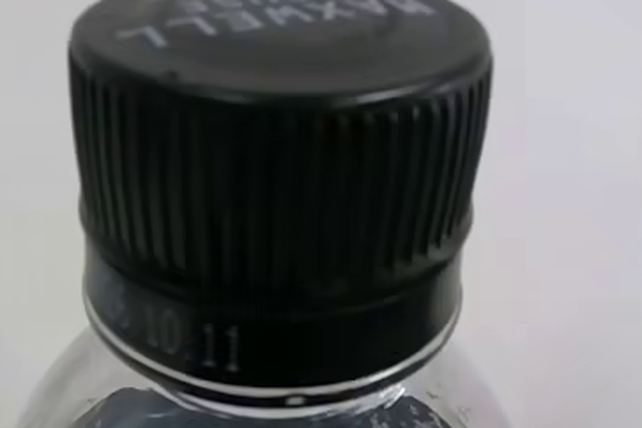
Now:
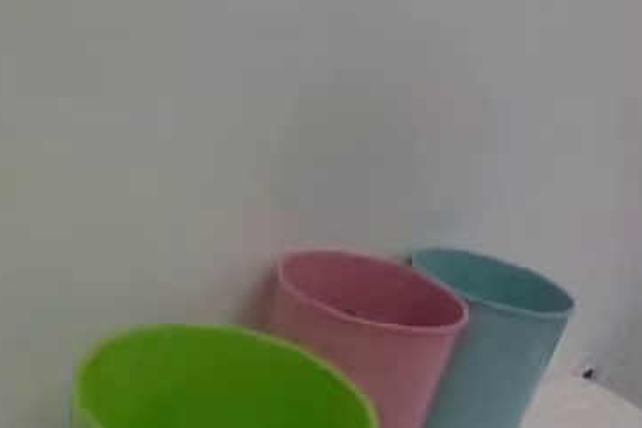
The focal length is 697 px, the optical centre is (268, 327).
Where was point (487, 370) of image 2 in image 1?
out of view
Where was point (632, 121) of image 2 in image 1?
out of view
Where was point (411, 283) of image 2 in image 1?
out of view
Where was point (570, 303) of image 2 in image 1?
out of view
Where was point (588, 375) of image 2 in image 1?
out of view
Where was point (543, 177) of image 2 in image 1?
out of view
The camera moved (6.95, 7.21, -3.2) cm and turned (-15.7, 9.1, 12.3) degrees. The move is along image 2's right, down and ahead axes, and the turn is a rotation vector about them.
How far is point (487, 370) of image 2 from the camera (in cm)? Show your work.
Match in image 1: out of view, so can't triangulate
Estimated depth ≈ 63.9 cm
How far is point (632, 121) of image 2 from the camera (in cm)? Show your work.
Match in image 1: out of view, so can't triangulate
Estimated depth ≈ 84.3 cm
